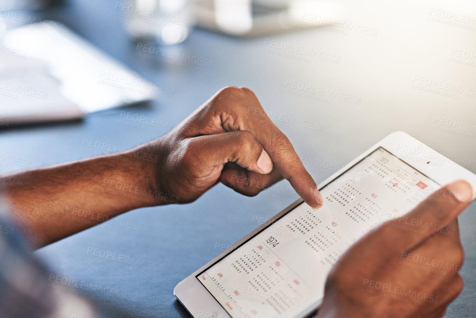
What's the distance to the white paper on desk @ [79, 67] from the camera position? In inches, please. 25.9
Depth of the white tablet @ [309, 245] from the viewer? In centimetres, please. 39.4
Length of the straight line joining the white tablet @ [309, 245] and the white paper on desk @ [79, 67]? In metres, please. 0.397
